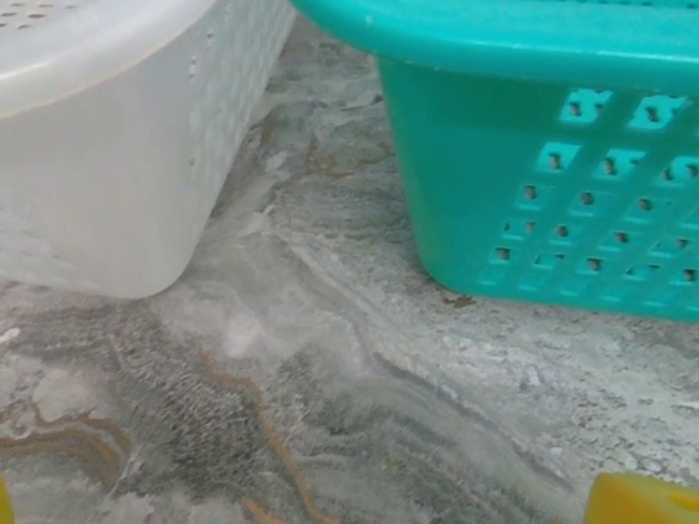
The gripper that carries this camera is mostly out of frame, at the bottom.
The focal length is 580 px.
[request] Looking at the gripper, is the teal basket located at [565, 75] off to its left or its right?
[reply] Right
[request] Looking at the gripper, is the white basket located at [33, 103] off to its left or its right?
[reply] Left
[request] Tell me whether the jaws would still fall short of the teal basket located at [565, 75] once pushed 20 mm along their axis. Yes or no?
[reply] No
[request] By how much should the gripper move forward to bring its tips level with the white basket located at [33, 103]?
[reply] ~0.3 in
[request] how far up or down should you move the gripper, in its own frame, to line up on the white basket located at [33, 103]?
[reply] Up by 2.4 in
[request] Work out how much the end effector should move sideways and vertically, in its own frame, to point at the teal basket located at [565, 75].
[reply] Right by 1.3 in, up by 2.5 in
